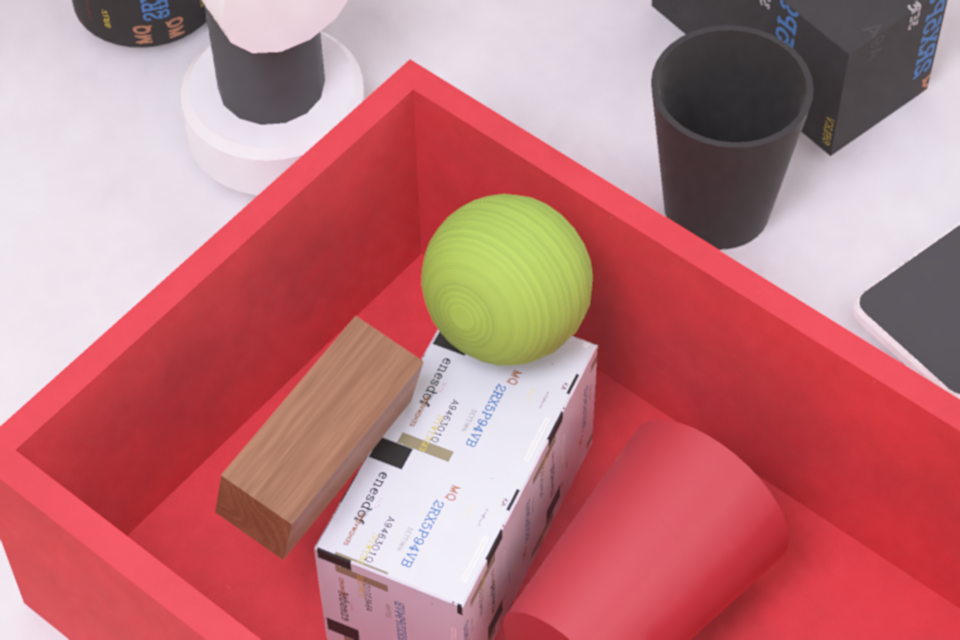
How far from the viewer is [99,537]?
839 millimetres

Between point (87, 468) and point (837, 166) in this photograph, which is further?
point (837, 166)

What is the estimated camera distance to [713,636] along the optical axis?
943 millimetres

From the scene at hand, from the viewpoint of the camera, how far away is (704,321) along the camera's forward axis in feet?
3.06

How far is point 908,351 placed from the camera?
1.02m

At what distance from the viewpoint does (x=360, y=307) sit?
3.408 feet

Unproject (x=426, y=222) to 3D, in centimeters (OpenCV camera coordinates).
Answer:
(-2.5, -4.5, 103.7)

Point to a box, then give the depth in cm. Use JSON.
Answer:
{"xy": [457, 497], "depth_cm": 89.3}

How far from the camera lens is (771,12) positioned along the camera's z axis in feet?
3.50

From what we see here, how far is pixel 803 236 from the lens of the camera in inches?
42.06

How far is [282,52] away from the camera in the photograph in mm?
1028

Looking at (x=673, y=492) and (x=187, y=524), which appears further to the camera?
(x=187, y=524)

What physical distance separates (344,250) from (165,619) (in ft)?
0.73

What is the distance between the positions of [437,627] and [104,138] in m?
0.35

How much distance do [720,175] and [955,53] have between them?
0.645ft

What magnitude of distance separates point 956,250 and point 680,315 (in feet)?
0.59

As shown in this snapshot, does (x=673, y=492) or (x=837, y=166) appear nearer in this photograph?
(x=673, y=492)

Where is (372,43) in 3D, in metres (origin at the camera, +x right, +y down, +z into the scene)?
(-0.055, -0.140, 1.142)
